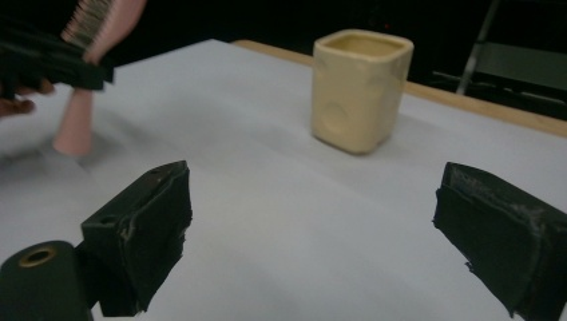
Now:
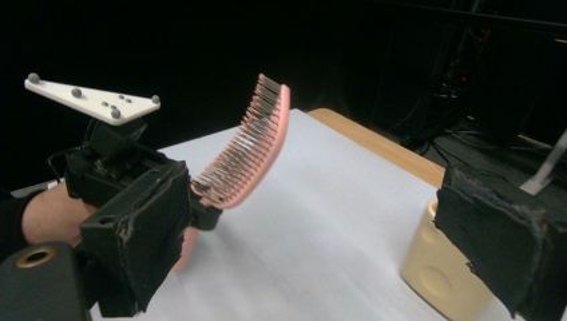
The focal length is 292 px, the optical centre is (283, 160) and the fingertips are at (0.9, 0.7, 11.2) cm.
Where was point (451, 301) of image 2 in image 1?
[349, 130]
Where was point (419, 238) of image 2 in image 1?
[315, 81]
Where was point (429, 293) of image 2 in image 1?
[333, 134]
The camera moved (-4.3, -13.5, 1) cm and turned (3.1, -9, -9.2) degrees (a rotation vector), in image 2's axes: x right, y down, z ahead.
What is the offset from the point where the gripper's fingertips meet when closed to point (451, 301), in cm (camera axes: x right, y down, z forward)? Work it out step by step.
Match in image 1: (349, 130)
Lens distortion: small
Without the rotation = (349, 130) rotated by (-3.1, 9, 9.2) degrees = (402, 160)
Shift in y = 160 − 301 = -141 px
Pixels from centre = 160 − 160 = 0 px
Depth = (focal length × move down − pixels from centre × move ahead) ÷ shift = (292 × (-13.5) − 0 × 1) ÷ (-141) = (-3942 − 0) ÷ (-141) = -3942 ÷ (-141) = 28.0 cm
Right of the camera ≈ 16.4 cm
Down from the camera ≈ 13.7 cm
Offset = (right, down, depth) − fingertips = (16.4, 13.7, 28.0) − (0.9, 0.7, 11.2) = (15.5, 13.0, 16.8) cm
Would the fingertips close on that exact spot? no
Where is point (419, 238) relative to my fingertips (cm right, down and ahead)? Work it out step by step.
Match in image 1: (315, 81)
Lens distortion: small
Without the rotation = (315, 81) rotated by (-3.1, 9, 9.2) degrees = (373, 105)
Shift in y = 105 − 238 = -133 px
Pixels from centre = 105 − 160 = -55 px
Depth = (focal length × move down − pixels from centre × move ahead) ÷ shift = (292 × (-13.5) − (-55) × 1) ÷ (-133) = (-3942 − (-55)) ÷ (-133) = -3887 ÷ (-133) = 29.2 cm
Right of the camera = (x − centre x) × depth ÷ focal length = (419 − 283) × 29.2 ÷ 292 = 13.6 cm
Down from the camera = (y − centre y) × depth ÷ focal length = (238 − 160) × 29.2 ÷ 292 = 7.8 cm
Offset = (right, down, depth) − fingertips = (13.6, 7.8, 29.2) − (0.9, 0.7, 11.2) = (12.7, 7.1, 18.0) cm
Would the fingertips close on that exact spot? no
